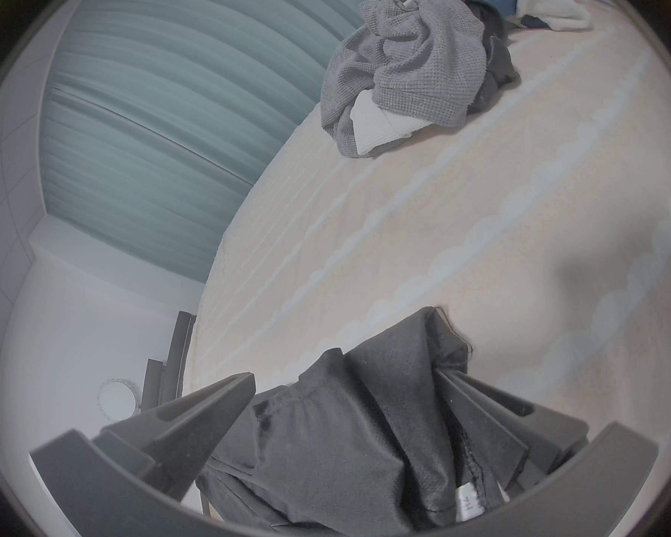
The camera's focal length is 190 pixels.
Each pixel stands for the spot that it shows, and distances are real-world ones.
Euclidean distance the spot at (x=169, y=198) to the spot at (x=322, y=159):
1.804 metres.
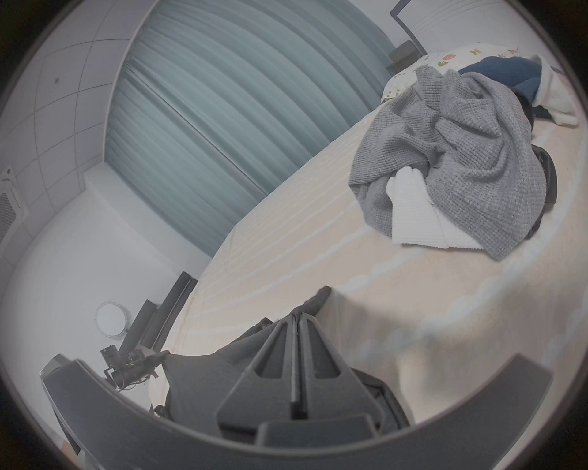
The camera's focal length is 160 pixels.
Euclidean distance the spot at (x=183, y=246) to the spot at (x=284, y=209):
2.268 metres.
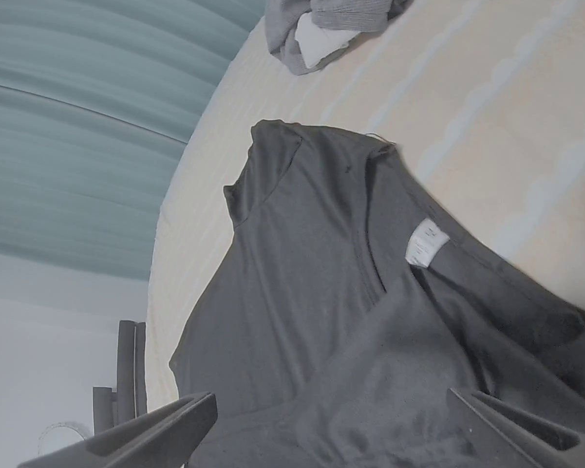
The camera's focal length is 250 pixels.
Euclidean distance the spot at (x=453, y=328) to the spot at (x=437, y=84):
0.182 metres.
